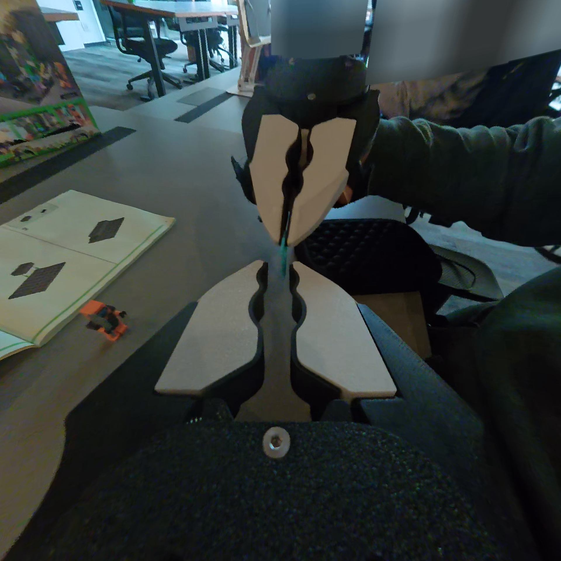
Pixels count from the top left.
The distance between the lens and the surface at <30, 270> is 251 millimeters.
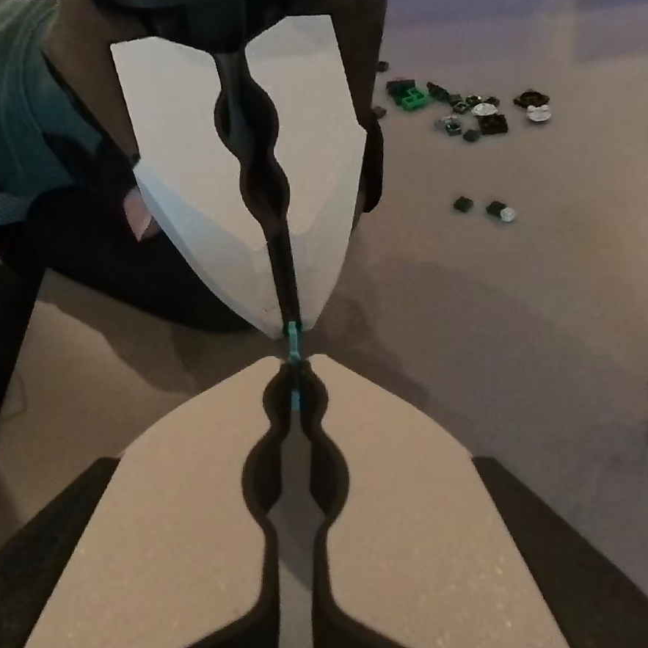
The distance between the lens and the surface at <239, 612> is 66 millimeters.
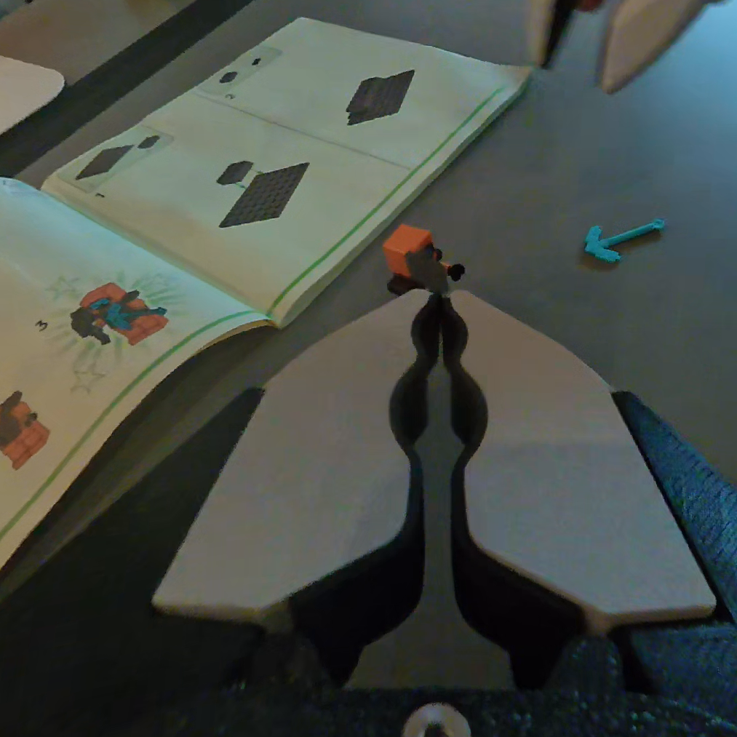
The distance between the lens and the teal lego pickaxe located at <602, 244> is 224 millimeters.
